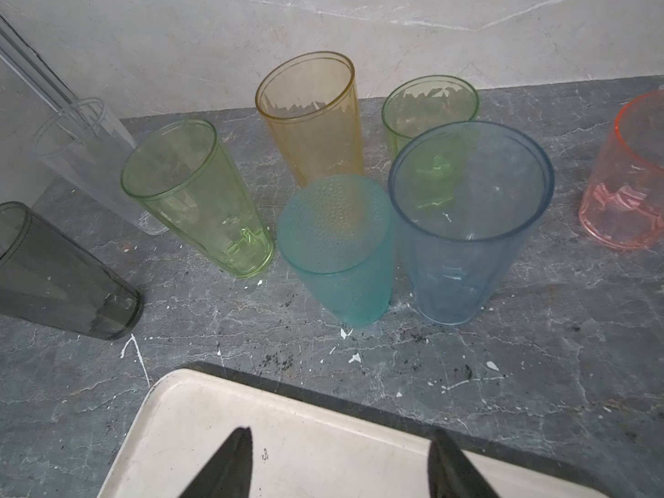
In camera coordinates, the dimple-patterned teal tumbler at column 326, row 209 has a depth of 214 millimeters.
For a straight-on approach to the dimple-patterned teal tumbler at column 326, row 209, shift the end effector 6 millimeters left and 24 millimeters up.
